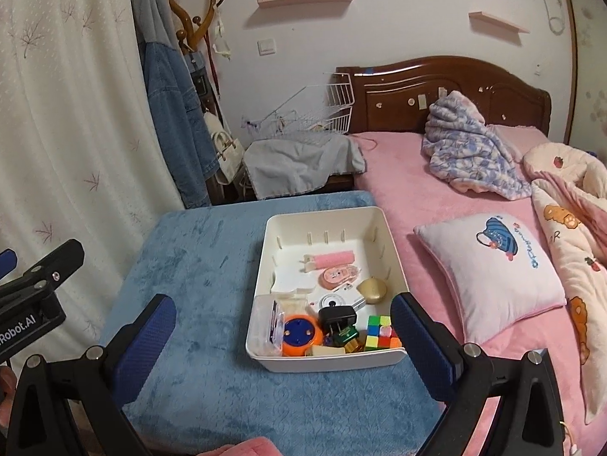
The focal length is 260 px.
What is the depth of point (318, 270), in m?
0.527
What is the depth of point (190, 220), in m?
0.752
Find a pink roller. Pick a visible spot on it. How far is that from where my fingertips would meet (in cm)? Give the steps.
Where the fingertips would meet: at (286, 291), depth ≈ 12.9 cm
Pink roller: at (333, 259), depth ≈ 51.9 cm
Ahead = object depth - fingertip depth = 51.9 - 12.9 = 39.0 cm
Right of the fingertips ≈ 9.9 cm
Down from the fingertips ≈ 4.3 cm
Total distance = √(ahead² + right² + down²) = √(39.0² + 9.9² + 4.3²) = 40.5 cm
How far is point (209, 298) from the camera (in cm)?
51.3
